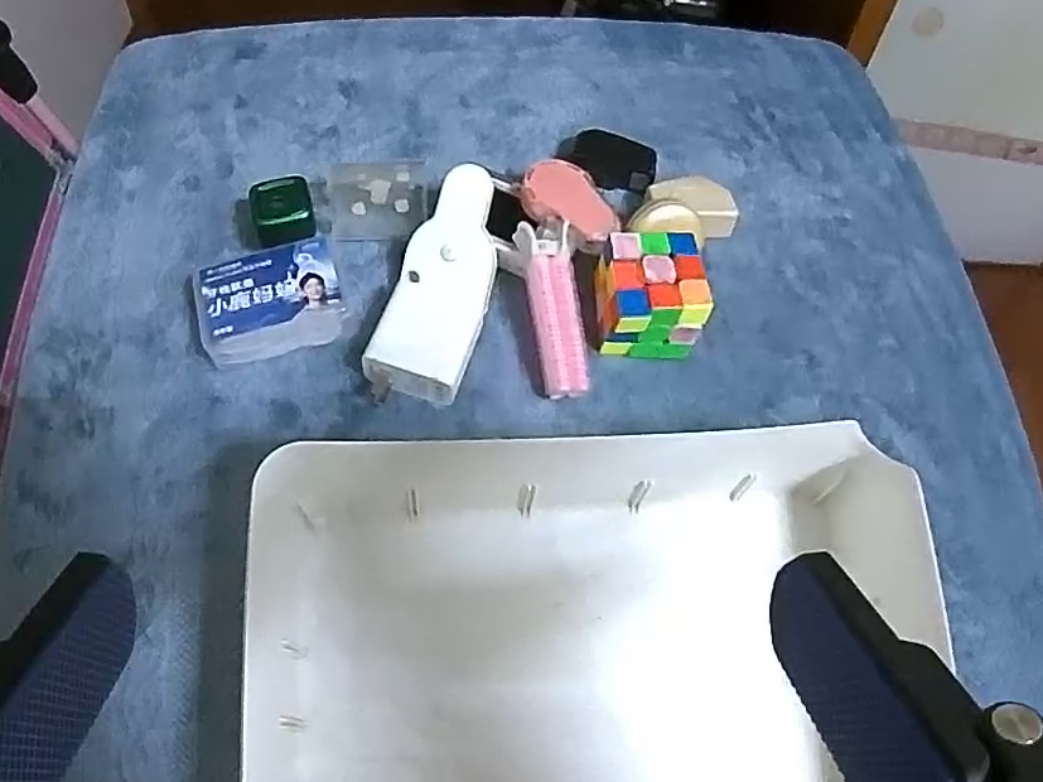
width of the cube seen at [656, 302] in scene (centimetres) = 7
the tray seen at [530, 752] to the cube seen at [656, 302] straight line (centimetres) = 24
the cube seen at [656, 302] z distance from camera (centimetres) = 41
